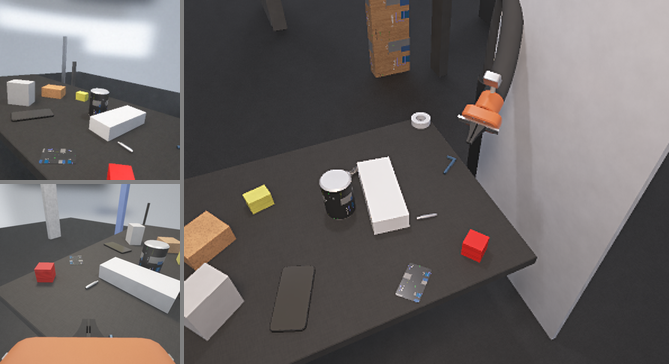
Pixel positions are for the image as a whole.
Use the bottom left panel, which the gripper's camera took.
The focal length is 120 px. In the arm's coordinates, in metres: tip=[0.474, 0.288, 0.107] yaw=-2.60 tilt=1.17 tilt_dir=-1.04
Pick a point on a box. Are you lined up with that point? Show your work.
Box: pixel (141, 282)
Where the gripper would land if lowered vertically: (87, 361)
Error right in the image ≈ 0.135 m
Error up in the image ≈ 0.159 m
Image right, in the arm's axes = (cos(yaw), sin(yaw)) = (cos(-2.60), sin(-2.60)) = (-0.857, -0.516)
Image up, in the arm's axes = (-sin(yaw), cos(yaw)) = (0.516, -0.857)
Move = error right × image right + error up × image up = 0.135 × (-0.857, -0.516) + 0.159 × (0.516, -0.857) = (-0.034, -0.206) m
Goal = tip + move = (0.474, 0.288) + (-0.034, -0.206) = (0.440, 0.082) m
Distance to move = √((-0.034)² + (-0.206)²) = 0.209 m
Lined up (within 0.02 m)? 0.209 ≥ 0.02, so no
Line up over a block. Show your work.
Block: pixel (45, 272)
Where the gripper would land if lowered vertically: (87, 361)
Error right in the image ≈ -0.127 m
Error up in the image ≈ 0.215 m
Image right, in the arm's axes = (cos(yaw), sin(yaw)) = (cos(-2.60), sin(-2.60)) = (-0.857, -0.516)
Image up, in the arm's axes = (-sin(yaw), cos(yaw)) = (0.516, -0.857)
Move = error right × image right + error up × image up = -0.127 × (-0.857, -0.516) + 0.215 × (0.516, -0.857) = (0.220, -0.119) m
Goal = tip + move = (0.474, 0.288) + (0.220, -0.119) = (0.694, 0.169) m
Distance to move = √(0.220² + (-0.119)²) = 0.250 m
Lined up to begin with (within 0.02 m)? 0.250 ≥ 0.02, so no
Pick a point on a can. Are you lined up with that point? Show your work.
Can: pixel (153, 255)
Where the gripper would land if lowered vertically: (87, 361)
Error right in the image ≈ 0.198 m
Error up in the image ≈ 0.255 m
Image right, in the arm's axes = (cos(yaw), sin(yaw)) = (cos(-2.60), sin(-2.60)) = (-0.857, -0.516)
Image up, in the arm's axes = (-sin(yaw), cos(yaw)) = (0.516, -0.857)
Move = error right × image right + error up × image up = 0.198 × (-0.857, -0.516) + 0.255 × (0.516, -0.857) = (-0.038, -0.321) m
Goal = tip + move = (0.474, 0.288) + (-0.038, -0.321) = (0.436, -0.033) m
Distance to move = √((-0.038)² + (-0.321)²) = 0.323 m
Lined up (within 0.02 m)? 0.323 ≥ 0.02, so no
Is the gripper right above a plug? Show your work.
Plug: pixel (91, 284)
Where the gripper would land if lowered vertically: (87, 361)
Error right in the image ≈ 0.009 m
Error up in the image ≈ 0.198 m
Image right, in the arm's axes = (cos(yaw), sin(yaw)) = (cos(-2.60), sin(-2.60)) = (-0.857, -0.516)
Image up, in the arm's axes = (-sin(yaw), cos(yaw)) = (0.516, -0.857)
Move = error right × image right + error up × image up = 0.009 × (-0.857, -0.516) + 0.198 × (0.516, -0.857) = (0.094, -0.174) m
Goal = tip + move = (0.474, 0.288) + (0.094, -0.174) = (0.568, 0.114) m
Distance to move = √(0.094² + (-0.174)²) = 0.198 m
Lined up (within 0.02 m)? 0.198 ≥ 0.02, so no
